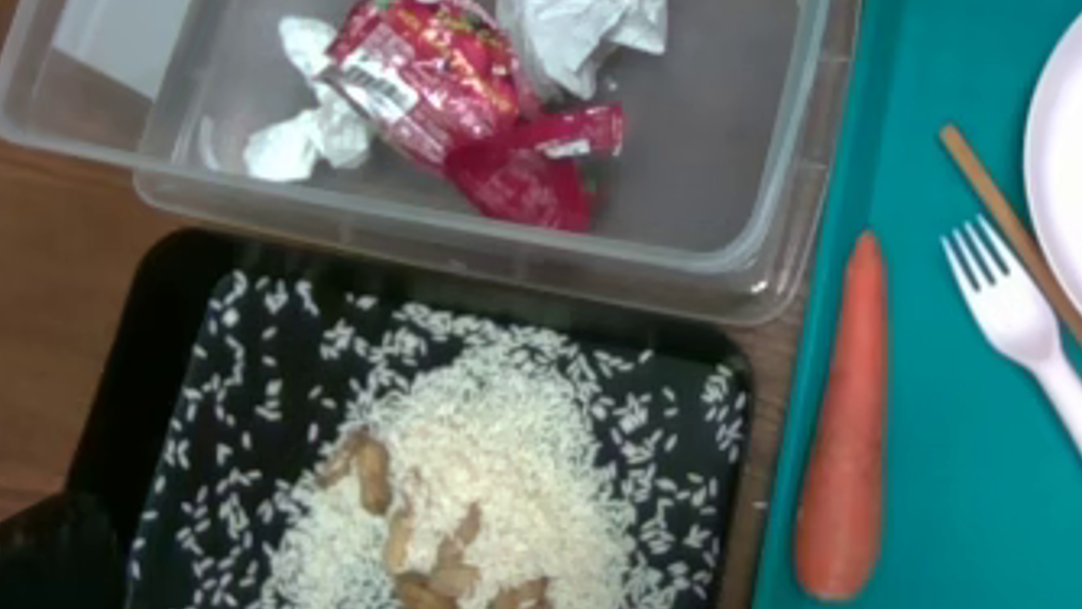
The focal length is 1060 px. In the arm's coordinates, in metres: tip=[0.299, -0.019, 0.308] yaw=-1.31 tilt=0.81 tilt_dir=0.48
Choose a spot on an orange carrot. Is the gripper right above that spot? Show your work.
Orange carrot: pixel (850, 451)
Going straight down, the gripper lands at: (811, 545)
Offset right in the picture ≈ 0.016 m
Offset up in the picture ≈ 0.031 m
Picture right, in the arm's axes = (cos(yaw), sin(yaw)) = (cos(-1.31), sin(-1.31)) = (0.258, -0.966)
Picture up, in the arm's axes = (-sin(yaw), cos(yaw)) = (0.966, 0.258)
Move = offset right · picture right + offset up · picture up = 0.016 · (0.258, -0.966) + 0.031 · (0.966, 0.258) = (0.034, -0.007) m
Goal = tip + move = (0.299, -0.019) + (0.034, -0.007) = (0.333, -0.026) m
Distance to move = √(0.034² + (-0.007)²) = 0.035 m
Lined up (within 0.02 m)? 0.035 ≥ 0.02, so no
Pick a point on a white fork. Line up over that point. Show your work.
White fork: pixel (1005, 306)
Going straight down, the gripper lands at: (811, 545)
Offset right in the picture ≈ 0.074 m
Offset up in the picture ≈ 0.083 m
Picture right, in the arm's axes = (cos(yaw), sin(yaw)) = (cos(-1.31), sin(-1.31)) = (0.258, -0.966)
Picture up, in the arm's axes = (-sin(yaw), cos(yaw)) = (0.966, 0.258)
Move = offset right · picture right + offset up · picture up = 0.074 · (0.258, -0.966) + 0.083 · (0.966, 0.258) = (0.099, -0.050) m
Goal = tip + move = (0.299, -0.019) + (0.099, -0.050) = (0.398, -0.069) m
Distance to move = √(0.099² + (-0.050)²) = 0.111 m
Lined up before the move (within 0.02 m)? 0.111 ≥ 0.02, so no
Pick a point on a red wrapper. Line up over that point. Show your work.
Red wrapper: pixel (422, 69)
Going straight down, the gripper lands at: (811, 545)
Offset right in the picture ≈ -0.143 m
Offset up in the picture ≈ 0.180 m
Picture right, in the arm's axes = (cos(yaw), sin(yaw)) = (cos(-1.31), sin(-1.31)) = (0.258, -0.966)
Picture up, in the arm's axes = (-sin(yaw), cos(yaw)) = (0.966, 0.258)
Move = offset right · picture right + offset up · picture up = -0.143 · (0.258, -0.966) + 0.180 · (0.966, 0.258) = (0.137, 0.185) m
Goal = tip + move = (0.299, -0.019) + (0.137, 0.185) = (0.436, 0.166) m
Distance to move = √(0.137² + 0.185²) = 0.230 m
Lined up before the move (within 0.02 m)? 0.230 ≥ 0.02, so no
